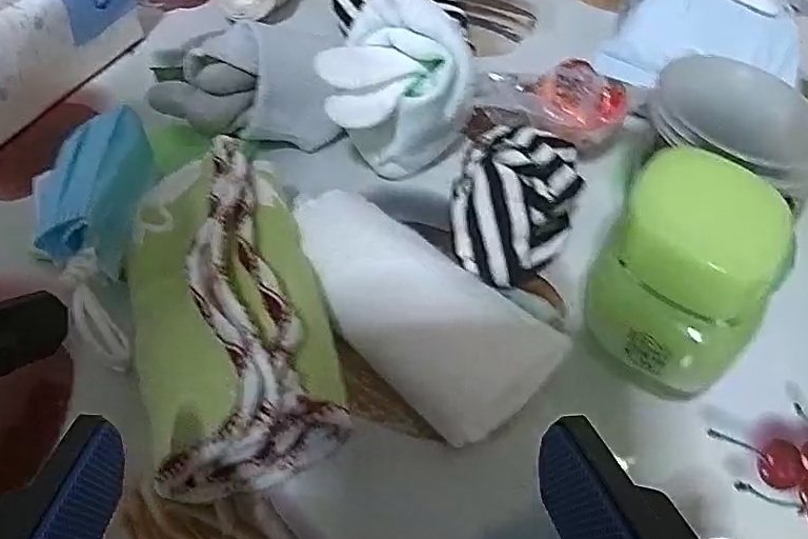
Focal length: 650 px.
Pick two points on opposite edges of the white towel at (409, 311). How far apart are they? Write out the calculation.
True size ≈ 4.1 cm
Opposite edges: (372, 366), (446, 258)
Apparent size = √((446 − 372)² + (366 − 258)²) = 131 px
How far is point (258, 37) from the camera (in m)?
0.251
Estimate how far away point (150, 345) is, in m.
0.177
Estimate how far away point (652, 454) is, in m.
0.168
